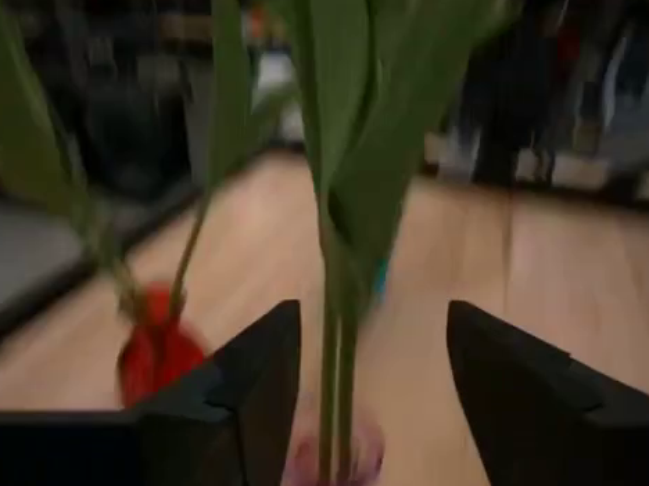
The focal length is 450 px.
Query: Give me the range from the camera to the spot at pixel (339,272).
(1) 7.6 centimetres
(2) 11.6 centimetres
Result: (2) 11.6 centimetres
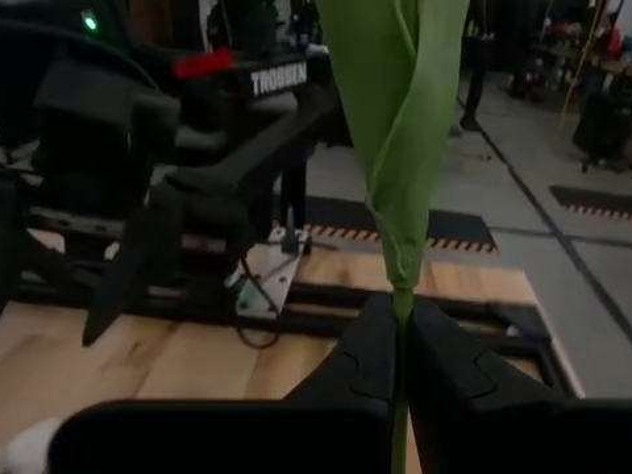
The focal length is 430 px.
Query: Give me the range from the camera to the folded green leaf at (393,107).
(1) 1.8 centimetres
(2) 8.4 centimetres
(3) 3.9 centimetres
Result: (2) 8.4 centimetres
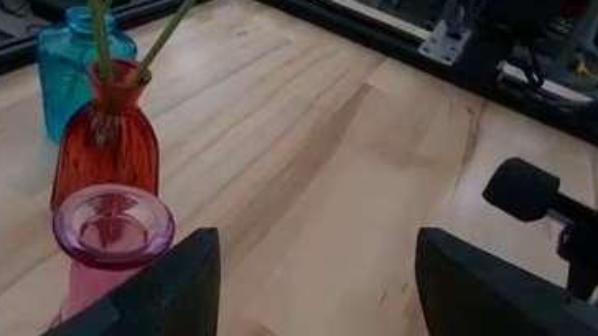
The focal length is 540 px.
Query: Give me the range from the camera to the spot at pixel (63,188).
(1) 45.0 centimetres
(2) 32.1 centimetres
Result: (2) 32.1 centimetres
